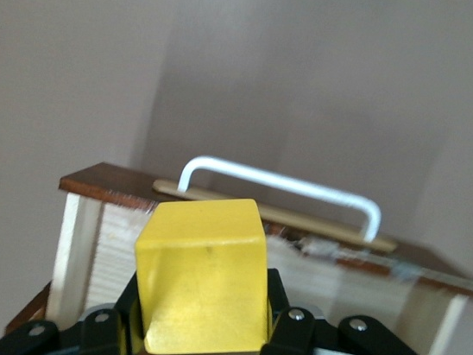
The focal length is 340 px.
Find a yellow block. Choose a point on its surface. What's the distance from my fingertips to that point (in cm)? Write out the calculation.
Where the fingertips would meet: pixel (207, 283), depth ≈ 16.4 cm
Yellow block: pixel (202, 277), depth ≈ 12.3 cm
Ahead = object depth − fingertip depth = 12.3 − 16.4 = -4.1 cm
Right of the fingertips ≈ 0.1 cm
Down from the fingertips ≈ -1.7 cm
Total distance = √(ahead² + right² + down²) = √((-4.1)² + 0.1² + (-1.7)²) = 4.4 cm
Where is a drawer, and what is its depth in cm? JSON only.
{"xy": [90, 239], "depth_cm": 29.4}
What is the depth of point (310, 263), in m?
0.307
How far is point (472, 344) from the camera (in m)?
0.461
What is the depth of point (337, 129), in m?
0.405
